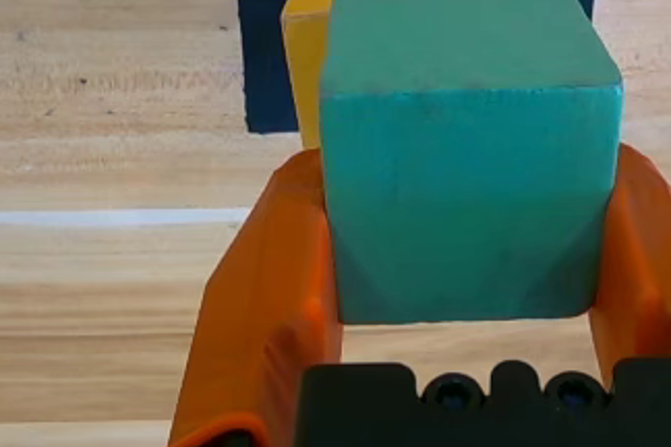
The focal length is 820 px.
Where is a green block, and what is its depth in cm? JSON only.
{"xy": [467, 96], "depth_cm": 10.2}
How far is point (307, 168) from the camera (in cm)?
12.5
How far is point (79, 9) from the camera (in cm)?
23.1
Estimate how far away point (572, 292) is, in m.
0.118
